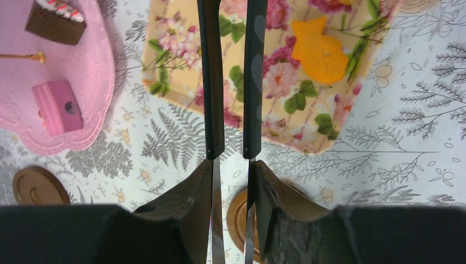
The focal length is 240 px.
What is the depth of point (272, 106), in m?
0.240
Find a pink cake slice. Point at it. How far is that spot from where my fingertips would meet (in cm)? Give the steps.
Where the fingertips would meet: at (233, 164), depth ~ 14.9 cm
Pink cake slice: at (54, 95), depth ~ 28.6 cm
Forward = object depth - fingertip depth = 28.6 - 14.9 = 13.7 cm
Right of the fingertips ~ -21.9 cm
Down from the fingertips ~ -6.5 cm
Distance = sqrt(forward**2 + right**2 + down**2) = sqrt(13.7**2 + (-21.9)**2 + (-6.5)**2) = 26.6 cm
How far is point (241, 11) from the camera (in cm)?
22.2
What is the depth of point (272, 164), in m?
0.261
